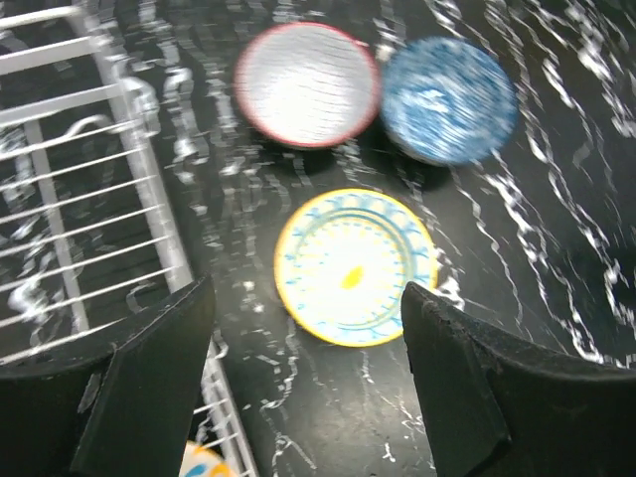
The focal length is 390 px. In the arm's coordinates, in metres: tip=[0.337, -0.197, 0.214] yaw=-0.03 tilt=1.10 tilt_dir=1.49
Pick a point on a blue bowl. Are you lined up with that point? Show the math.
Blue bowl: pixel (449, 101)
Spot straight below the gripper: (290, 310)
Offset right in the picture ≈ 0.152 m
Offset up in the picture ≈ 0.201 m
Picture right, in the arm's axes = (cos(yaw), sin(yaw)) = (cos(-0.03), sin(-0.03)) = (1.000, -0.030)
Picture up, in the arm's axes = (-sin(yaw), cos(yaw)) = (0.030, 1.000)
Move = offset right × picture right + offset up × picture up = 0.152 × (1.000, -0.030) + 0.201 × (0.030, 1.000) = (0.158, 0.196) m
Target = tip + move = (0.337, -0.197) + (0.158, 0.196) = (0.495, -0.001) m
Distance to move = √(0.158² + 0.196²) = 0.252 m
Lined up (within 0.02 m)? 0.252 ≥ 0.02, so no
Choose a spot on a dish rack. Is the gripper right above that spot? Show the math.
Dish rack: pixel (91, 247)
Spot straight below the gripper: (290, 310)
Offset right in the picture ≈ -0.174 m
Offset up in the picture ≈ 0.056 m
Picture right, in the arm's axes = (cos(yaw), sin(yaw)) = (cos(-0.03), sin(-0.03)) = (1.000, -0.030)
Picture up, in the arm's axes = (-sin(yaw), cos(yaw)) = (0.030, 1.000)
Move = offset right × picture right + offset up × picture up = -0.174 × (1.000, -0.030) + 0.056 × (0.030, 1.000) = (-0.172, 0.061) m
Target = tip + move = (0.337, -0.197) + (-0.172, 0.061) = (0.165, -0.136) m
Distance to move = √((-0.172)² + 0.061²) = 0.182 m
Lined up (within 0.02 m)? 0.182 ≥ 0.02, so no
